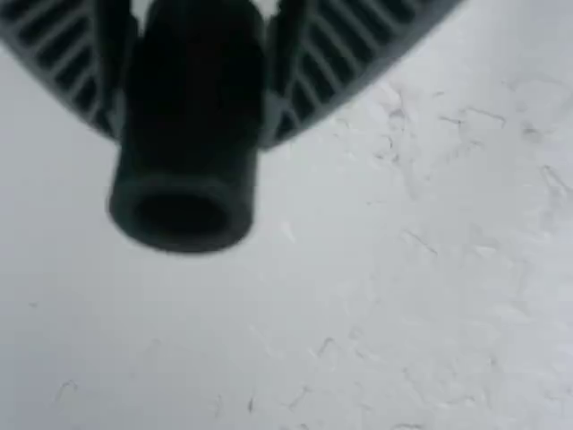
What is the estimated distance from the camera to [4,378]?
0.778ft

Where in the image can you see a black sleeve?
[183, 179]
